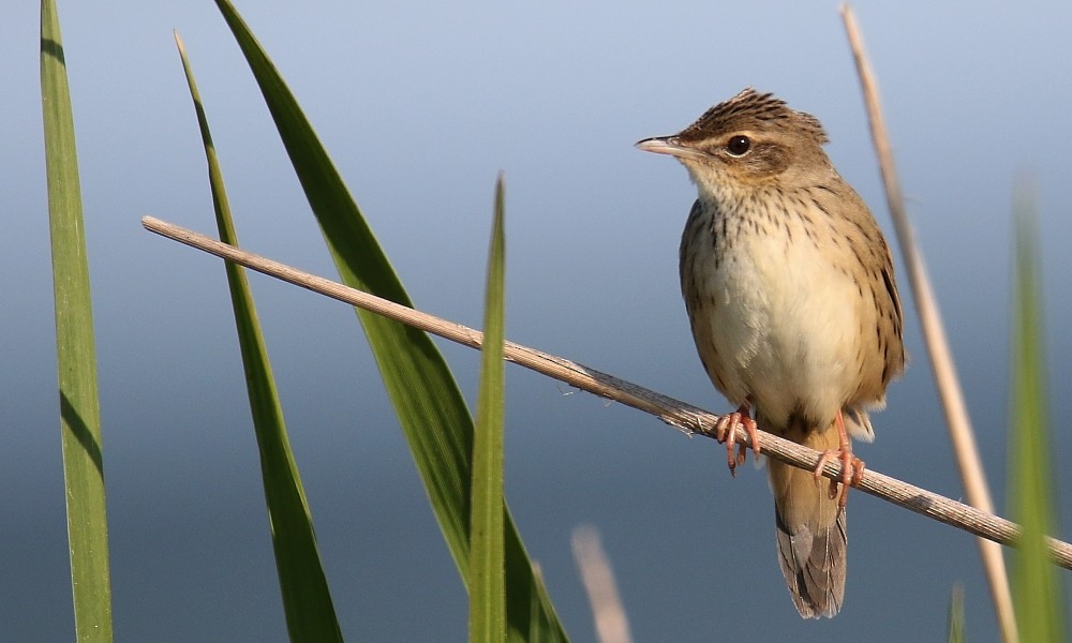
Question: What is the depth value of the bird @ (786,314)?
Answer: About 0.337 meters.

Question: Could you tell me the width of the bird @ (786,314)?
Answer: About 0.042 meters.

